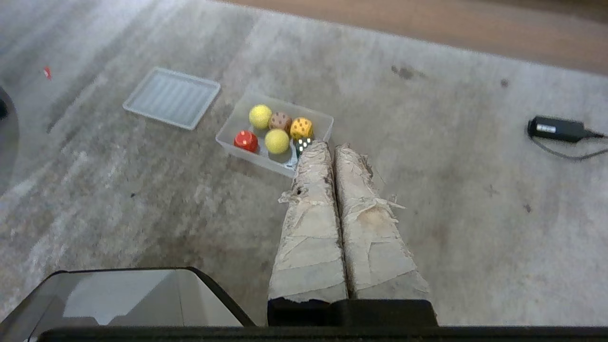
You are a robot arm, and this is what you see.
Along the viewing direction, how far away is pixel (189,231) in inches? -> 30.1
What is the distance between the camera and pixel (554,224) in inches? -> 27.5
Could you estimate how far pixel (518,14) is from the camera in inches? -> 39.6
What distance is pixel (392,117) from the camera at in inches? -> 33.9
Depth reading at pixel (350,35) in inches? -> 40.5
